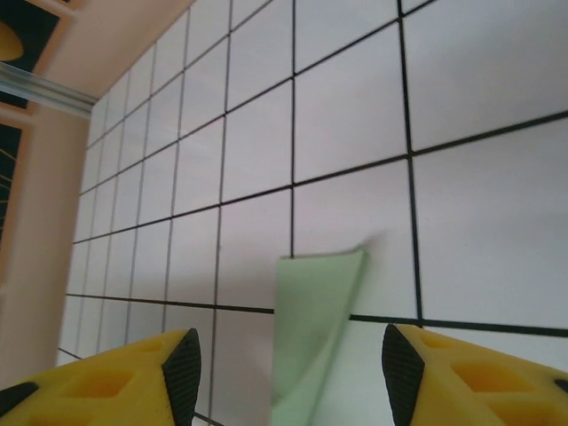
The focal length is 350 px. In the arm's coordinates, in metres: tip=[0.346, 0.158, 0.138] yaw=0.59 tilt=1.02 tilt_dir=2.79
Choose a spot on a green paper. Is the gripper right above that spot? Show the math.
Green paper: at (316, 287)
Going straight down, the gripper lands at: (462, 331)
Offset right in the picture ≈ -0.095 m
Offset up in the picture ≈ 0.030 m
Picture right, in the arm's axes = (cos(yaw), sin(yaw)) = (cos(0.59), sin(0.59)) = (0.831, 0.556)
Picture up, in the arm's axes = (-sin(yaw), cos(yaw)) = (-0.556, 0.831)
Move = offset right × picture right + offset up × picture up = -0.095 × (0.831, 0.556) + 0.030 × (-0.556, 0.831) = (-0.096, -0.028) m
Target = tip + move = (0.346, 0.158) + (-0.096, -0.028) = (0.250, 0.130) m
Length of the move = √((-0.096)² + (-0.028)²) = 0.100 m
Lined up (within 0.02 m)? 0.100 ≥ 0.02, so no
